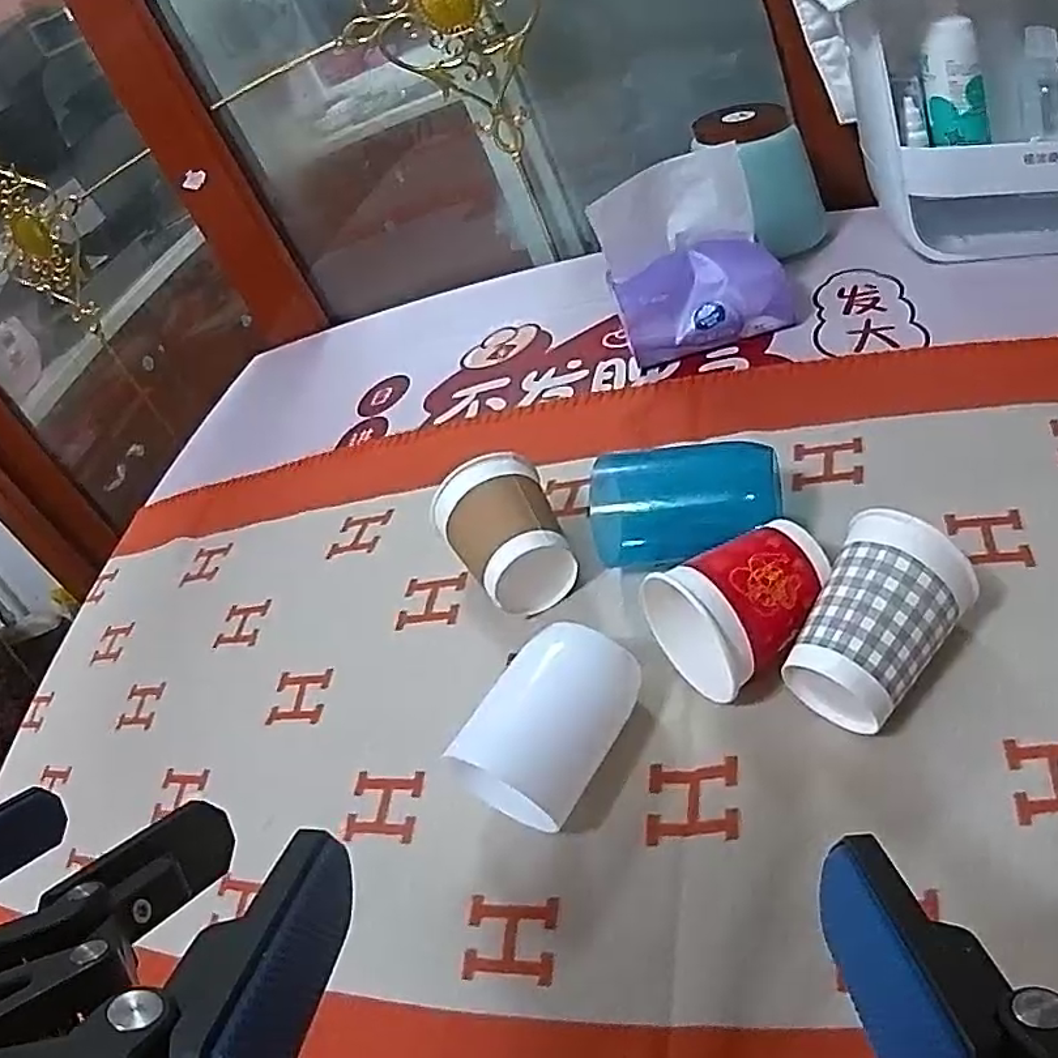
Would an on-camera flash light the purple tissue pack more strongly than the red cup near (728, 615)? no
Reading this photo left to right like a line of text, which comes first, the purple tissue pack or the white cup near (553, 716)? the white cup
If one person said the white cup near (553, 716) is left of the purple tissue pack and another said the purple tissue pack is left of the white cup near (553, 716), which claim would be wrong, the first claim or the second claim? the second claim
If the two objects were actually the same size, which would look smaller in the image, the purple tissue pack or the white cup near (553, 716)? the purple tissue pack
